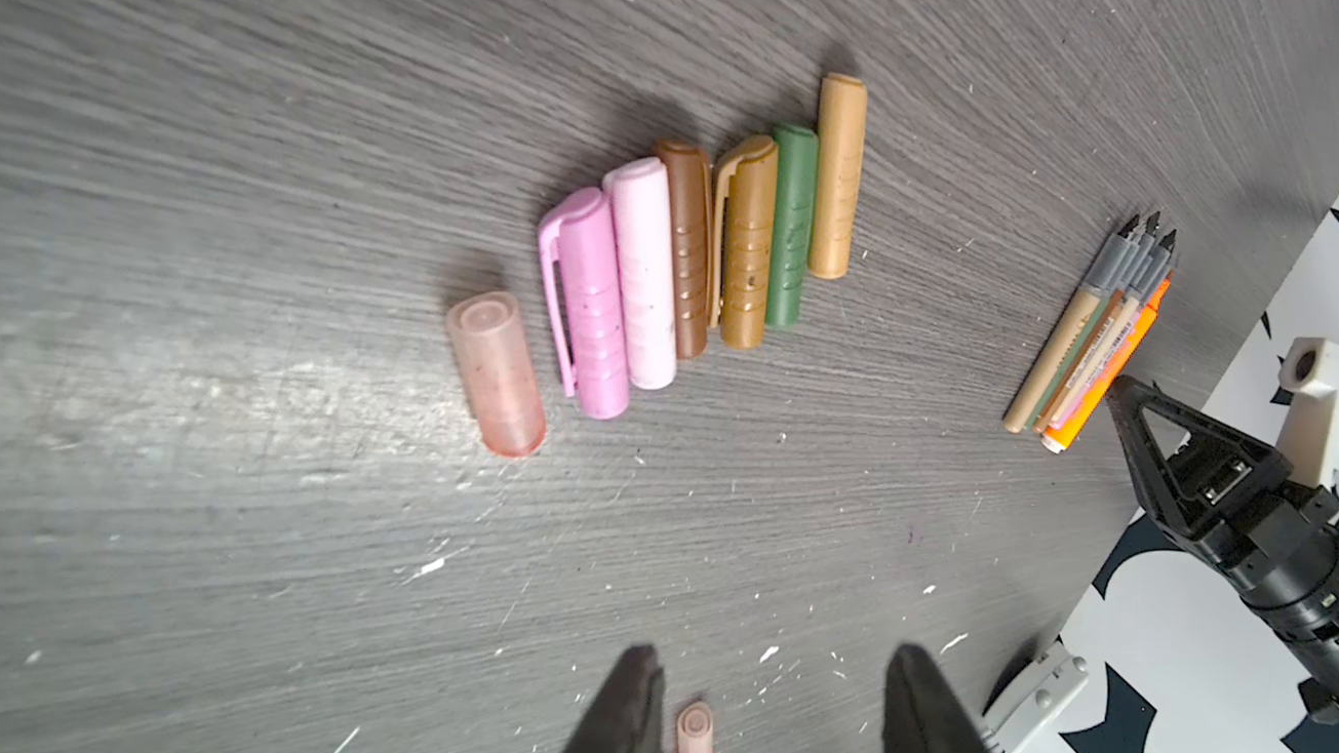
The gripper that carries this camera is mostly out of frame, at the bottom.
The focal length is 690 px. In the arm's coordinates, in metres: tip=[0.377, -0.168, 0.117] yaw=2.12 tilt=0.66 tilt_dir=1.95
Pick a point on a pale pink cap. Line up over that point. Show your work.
Pale pink cap: pixel (487, 327)
Going straight down, the gripper lands at: (513, 357)
Error right in the image ≈ -0.003 m
Error up in the image ≈ 0.008 m
Image right, in the arm's axes = (cos(yaw), sin(yaw)) = (cos(2.12), sin(2.12)) = (-0.522, 0.853)
Image up, in the arm's axes = (-sin(yaw), cos(yaw)) = (-0.853, -0.522)
Move = error right × image right + error up × image up = -0.003 × (-0.522, 0.853) + 0.008 × (-0.853, -0.522) = (-0.005, -0.007) m
Goal = tip + move = (0.377, -0.168) + (-0.005, -0.007) = (0.372, -0.175) m
Length of the move = √((-0.005)² + (-0.007)²) = 0.009 m
Lined up to begin with (within 0.02 m)? 0.009 < 0.02, so yes
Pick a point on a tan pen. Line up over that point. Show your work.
Tan pen: pixel (747, 173)
Going straight down, the gripper lands at: (513, 357)
Error right in the image ≈ 0.067 m
Error up in the image ≈ 0.023 m
Image right, in the arm's axes = (cos(yaw), sin(yaw)) = (cos(2.12), sin(2.12)) = (-0.522, 0.853)
Image up, in the arm's axes = (-sin(yaw), cos(yaw)) = (-0.853, -0.522)
Move = error right × image right + error up × image up = 0.067 × (-0.522, 0.853) + 0.023 × (-0.853, -0.522) = (-0.055, 0.045) m
Goal = tip + move = (0.377, -0.168) + (-0.055, 0.045) = (0.322, -0.123) m
Length of the move = √((-0.055)² + 0.045²) = 0.071 m
Lined up to begin with (within 0.02 m)? 0.071 ≥ 0.02, so no
